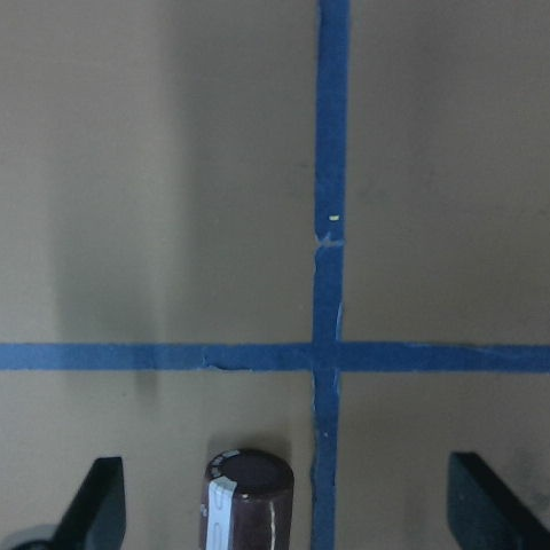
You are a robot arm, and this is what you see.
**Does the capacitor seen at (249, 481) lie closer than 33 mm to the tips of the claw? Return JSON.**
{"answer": true}

